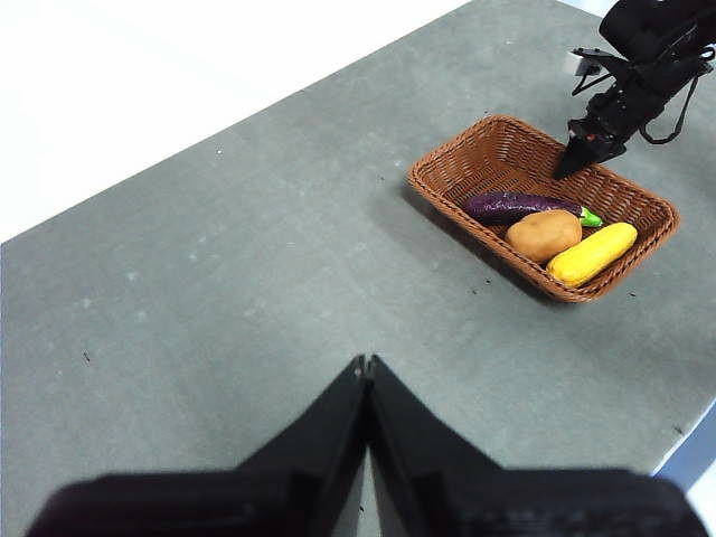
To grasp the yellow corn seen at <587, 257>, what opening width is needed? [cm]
Somewhere near 3.8 cm.
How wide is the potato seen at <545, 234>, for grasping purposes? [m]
About 0.057 m across.
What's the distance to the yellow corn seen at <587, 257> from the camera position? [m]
About 0.567 m.
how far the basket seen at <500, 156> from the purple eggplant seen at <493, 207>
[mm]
It comes to 143 mm.
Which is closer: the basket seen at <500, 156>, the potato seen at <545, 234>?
That's the potato.
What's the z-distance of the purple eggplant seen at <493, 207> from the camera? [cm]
About 64.6 cm from the camera.
